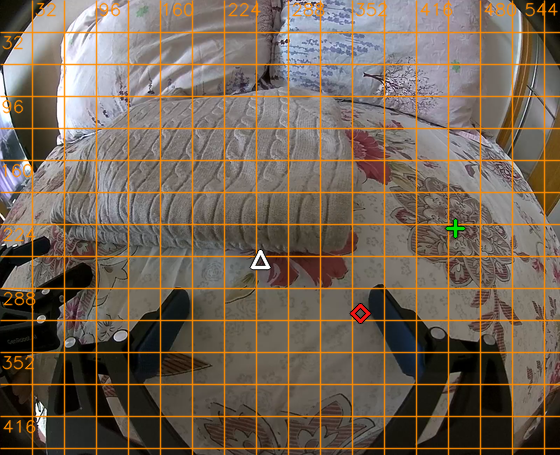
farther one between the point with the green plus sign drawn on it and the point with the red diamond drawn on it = The point with the green plus sign drawn on it
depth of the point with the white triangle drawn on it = 13 cm
